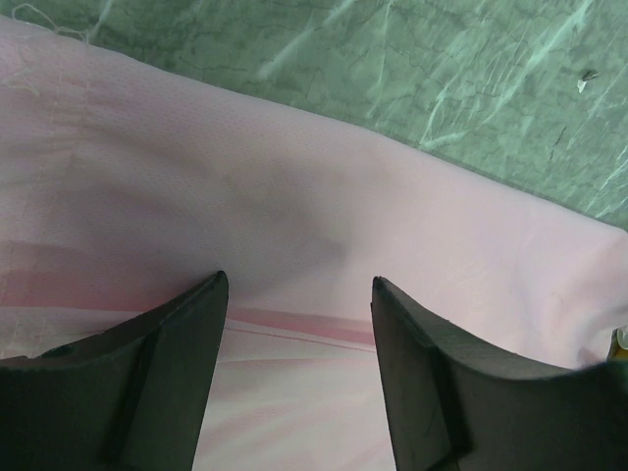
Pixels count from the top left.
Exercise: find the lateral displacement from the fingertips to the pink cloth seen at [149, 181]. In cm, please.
4.6 cm to the left
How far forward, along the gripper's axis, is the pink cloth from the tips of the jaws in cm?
1.0 cm
